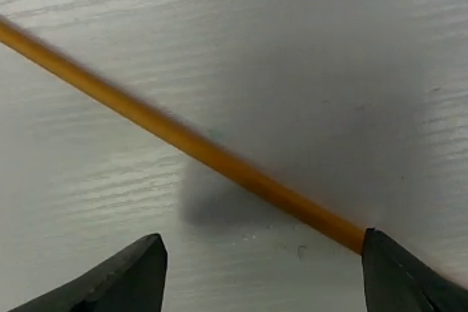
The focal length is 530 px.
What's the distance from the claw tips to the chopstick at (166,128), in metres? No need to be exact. 0.04 metres
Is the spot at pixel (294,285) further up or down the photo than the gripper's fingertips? down
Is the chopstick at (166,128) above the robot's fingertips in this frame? yes
